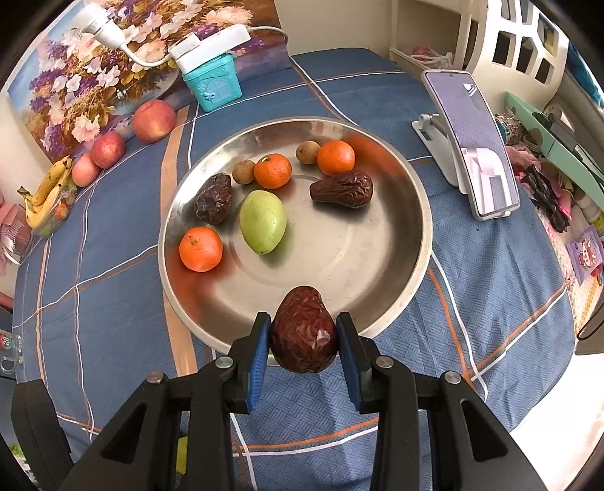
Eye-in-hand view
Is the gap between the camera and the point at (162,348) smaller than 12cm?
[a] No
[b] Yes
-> a
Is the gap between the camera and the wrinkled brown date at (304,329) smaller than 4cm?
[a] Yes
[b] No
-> b
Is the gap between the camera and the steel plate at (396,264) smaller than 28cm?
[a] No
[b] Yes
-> b
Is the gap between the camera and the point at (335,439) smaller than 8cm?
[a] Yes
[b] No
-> b
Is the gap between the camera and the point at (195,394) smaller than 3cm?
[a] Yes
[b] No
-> b
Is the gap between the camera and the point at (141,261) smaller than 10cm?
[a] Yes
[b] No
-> b
